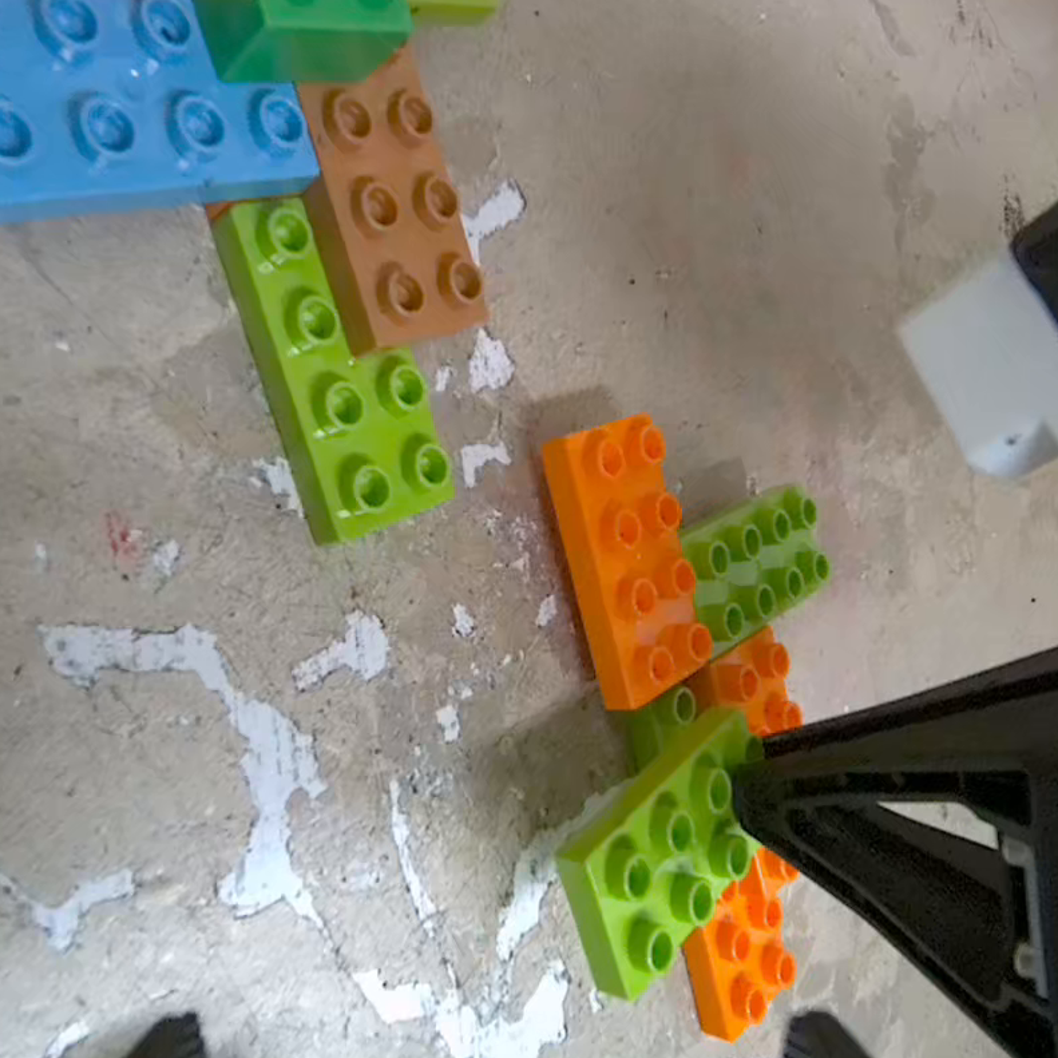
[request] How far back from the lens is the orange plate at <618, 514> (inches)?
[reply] About 8.3 in.
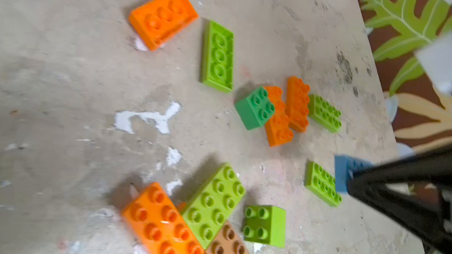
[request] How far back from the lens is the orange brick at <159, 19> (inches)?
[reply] About 8.7 in.
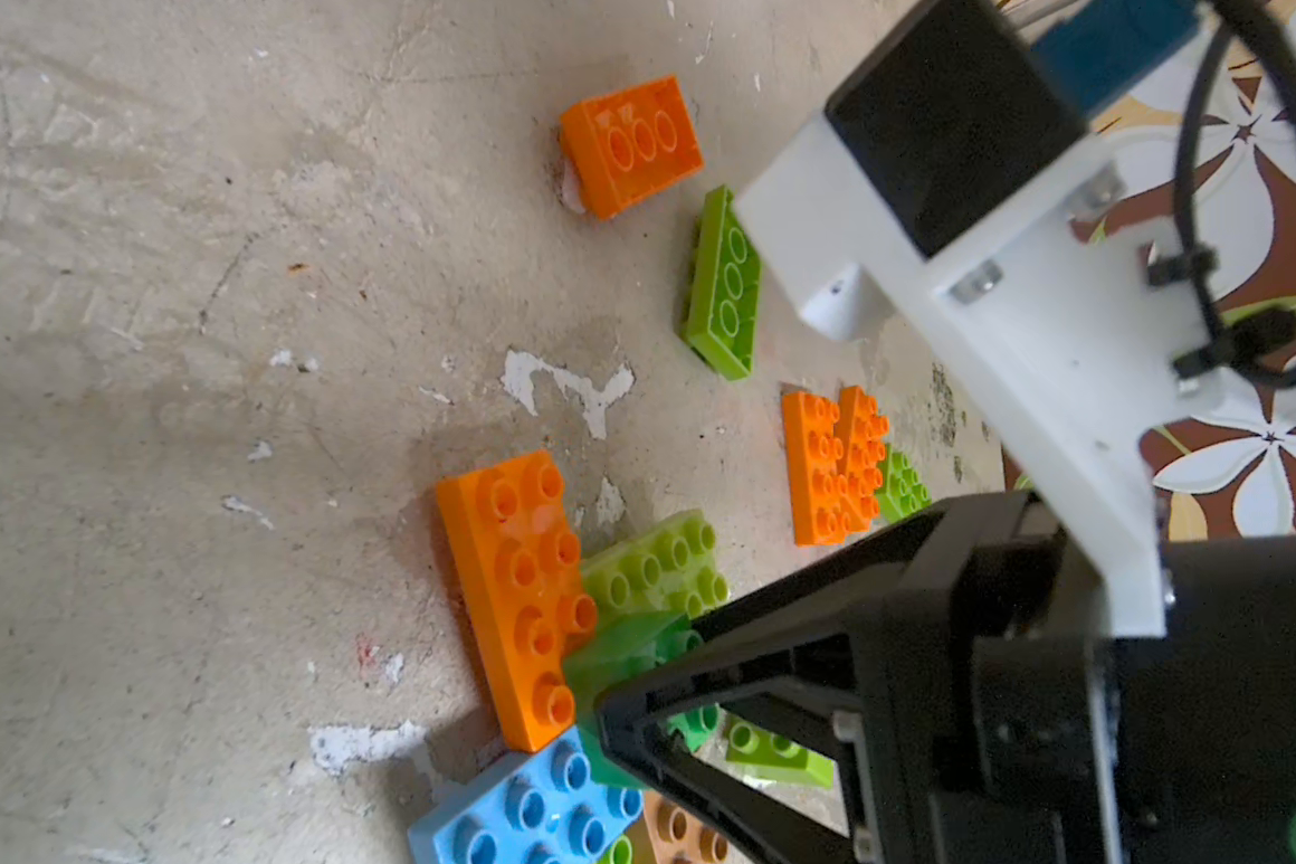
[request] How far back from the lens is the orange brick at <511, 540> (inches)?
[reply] About 7.3 in.
